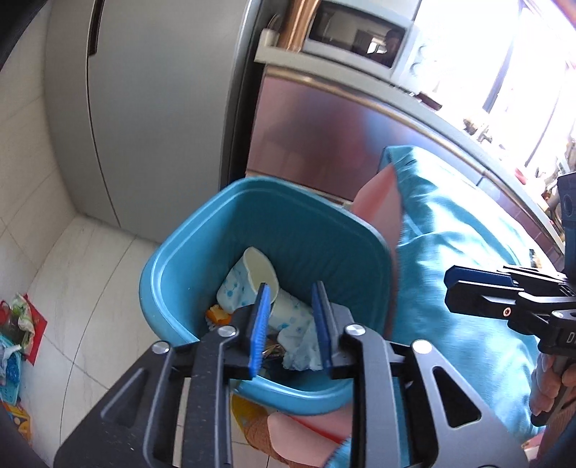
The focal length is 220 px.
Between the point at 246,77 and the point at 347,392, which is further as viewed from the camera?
the point at 246,77

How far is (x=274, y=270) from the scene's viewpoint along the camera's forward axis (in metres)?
0.313

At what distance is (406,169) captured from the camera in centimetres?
28.9

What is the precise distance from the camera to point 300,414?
9.9 cm

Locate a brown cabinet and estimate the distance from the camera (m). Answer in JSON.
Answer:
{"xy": [324, 137], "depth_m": 0.532}

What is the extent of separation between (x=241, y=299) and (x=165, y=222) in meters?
0.602

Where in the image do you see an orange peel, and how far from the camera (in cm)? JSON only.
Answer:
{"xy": [216, 314], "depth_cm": 28.5}

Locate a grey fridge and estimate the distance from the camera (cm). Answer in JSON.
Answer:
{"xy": [151, 108], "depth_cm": 41.3}

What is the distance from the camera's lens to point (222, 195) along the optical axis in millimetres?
208

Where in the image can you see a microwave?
[356,40]

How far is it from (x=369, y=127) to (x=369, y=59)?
0.864ft

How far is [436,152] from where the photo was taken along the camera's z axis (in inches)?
19.22

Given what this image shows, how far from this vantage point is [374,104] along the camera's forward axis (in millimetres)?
442

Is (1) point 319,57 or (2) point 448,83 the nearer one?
(1) point 319,57

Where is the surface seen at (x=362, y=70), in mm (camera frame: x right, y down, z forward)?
(220, -495, 516)

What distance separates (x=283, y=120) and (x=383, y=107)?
0.254 meters

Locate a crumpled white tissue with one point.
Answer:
[302, 342]

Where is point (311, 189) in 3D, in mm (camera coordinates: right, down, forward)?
(65, -129, 660)

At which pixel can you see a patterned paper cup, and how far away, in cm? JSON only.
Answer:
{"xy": [248, 281], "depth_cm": 25.7}

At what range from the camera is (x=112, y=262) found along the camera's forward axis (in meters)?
0.729

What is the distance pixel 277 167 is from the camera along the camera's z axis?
622 mm

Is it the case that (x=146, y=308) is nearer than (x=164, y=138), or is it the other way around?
(x=146, y=308)

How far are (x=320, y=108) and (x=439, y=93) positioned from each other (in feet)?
2.504
